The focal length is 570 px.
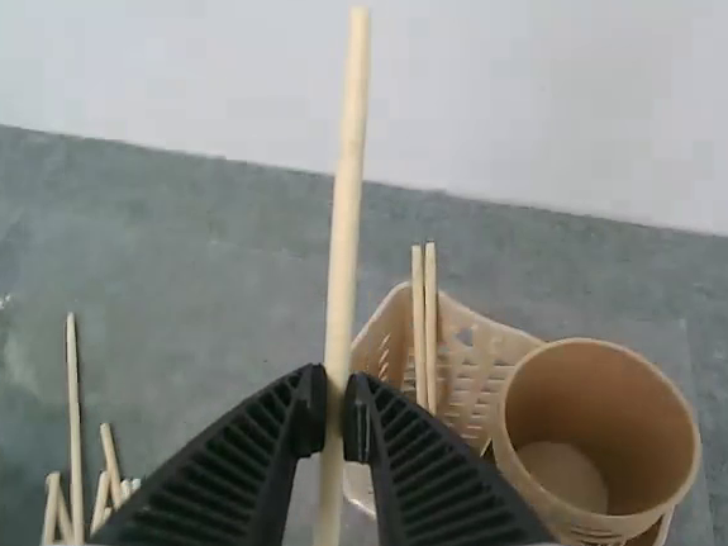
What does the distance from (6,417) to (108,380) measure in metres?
0.068

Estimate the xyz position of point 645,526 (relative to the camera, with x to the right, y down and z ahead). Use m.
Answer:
(0.102, 0.092, 0.204)

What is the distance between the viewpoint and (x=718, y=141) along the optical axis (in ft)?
1.503

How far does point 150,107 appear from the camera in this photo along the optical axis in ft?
1.764

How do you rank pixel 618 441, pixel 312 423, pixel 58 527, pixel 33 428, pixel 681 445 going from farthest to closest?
pixel 33 428, pixel 58 527, pixel 618 441, pixel 681 445, pixel 312 423

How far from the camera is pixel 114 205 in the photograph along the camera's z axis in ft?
1.717

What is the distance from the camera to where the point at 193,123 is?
544mm

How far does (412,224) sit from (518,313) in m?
0.126

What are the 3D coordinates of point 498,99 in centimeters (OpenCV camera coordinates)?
(10.9, -14.1, 46.6)

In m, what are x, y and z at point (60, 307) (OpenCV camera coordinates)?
(-0.238, 0.027, 0.457)

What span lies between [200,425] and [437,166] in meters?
0.302

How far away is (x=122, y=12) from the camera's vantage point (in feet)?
1.538

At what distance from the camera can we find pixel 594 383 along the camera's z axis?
9.91 inches

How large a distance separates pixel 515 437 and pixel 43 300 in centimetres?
37.8

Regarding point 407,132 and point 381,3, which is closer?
point 381,3

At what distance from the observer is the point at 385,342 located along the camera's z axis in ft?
0.962

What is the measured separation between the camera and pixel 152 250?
494 mm

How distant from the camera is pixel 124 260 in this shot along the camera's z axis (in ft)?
1.596

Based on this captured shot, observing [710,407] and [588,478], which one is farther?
[710,407]

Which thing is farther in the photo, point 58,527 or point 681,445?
point 58,527

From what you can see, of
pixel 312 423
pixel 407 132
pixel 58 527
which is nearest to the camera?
pixel 312 423

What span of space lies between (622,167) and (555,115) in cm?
8.2

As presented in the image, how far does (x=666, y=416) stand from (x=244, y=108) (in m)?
0.425
